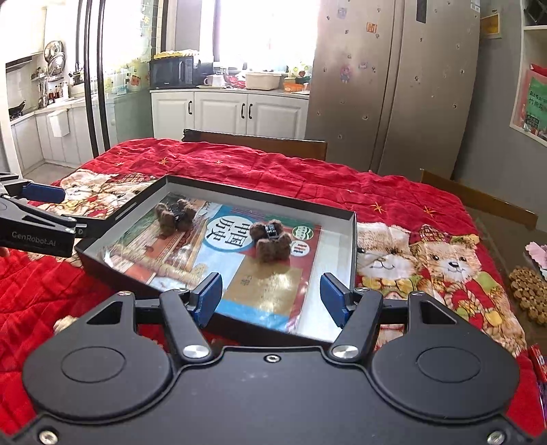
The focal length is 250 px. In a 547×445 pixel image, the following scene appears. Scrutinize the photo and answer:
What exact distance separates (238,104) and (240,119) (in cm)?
11.0

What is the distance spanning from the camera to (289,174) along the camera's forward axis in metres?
0.520

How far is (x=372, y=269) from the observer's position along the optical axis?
12.11 inches

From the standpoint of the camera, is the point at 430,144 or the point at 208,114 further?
the point at 208,114

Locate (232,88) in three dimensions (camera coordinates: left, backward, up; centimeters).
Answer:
(28.4, -168.7, 92.5)

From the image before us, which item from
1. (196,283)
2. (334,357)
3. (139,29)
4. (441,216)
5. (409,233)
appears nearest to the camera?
(334,357)

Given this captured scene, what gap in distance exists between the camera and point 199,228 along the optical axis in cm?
35.0

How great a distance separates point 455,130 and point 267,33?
5.427ft

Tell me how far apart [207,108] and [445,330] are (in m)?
2.002

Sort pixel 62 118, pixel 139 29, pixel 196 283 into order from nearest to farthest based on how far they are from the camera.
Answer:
pixel 196 283, pixel 139 29, pixel 62 118

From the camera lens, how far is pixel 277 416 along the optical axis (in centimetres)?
3.7

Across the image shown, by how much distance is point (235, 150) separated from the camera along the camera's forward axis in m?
0.596

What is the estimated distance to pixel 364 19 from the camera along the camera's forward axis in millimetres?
934

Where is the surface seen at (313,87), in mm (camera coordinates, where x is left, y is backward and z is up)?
(-221, -1210, 671)

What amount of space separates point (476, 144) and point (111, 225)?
5.178 ft

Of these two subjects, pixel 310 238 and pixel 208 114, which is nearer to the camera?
pixel 310 238

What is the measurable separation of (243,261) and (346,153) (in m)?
1.204

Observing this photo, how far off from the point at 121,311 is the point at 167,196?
1.205 ft

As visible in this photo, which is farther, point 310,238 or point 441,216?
point 441,216

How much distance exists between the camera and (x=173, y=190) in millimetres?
416

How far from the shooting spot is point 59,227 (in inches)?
5.43

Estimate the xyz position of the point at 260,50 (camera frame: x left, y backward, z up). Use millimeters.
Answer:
(96, -1861, 1417)

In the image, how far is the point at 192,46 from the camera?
1874 millimetres
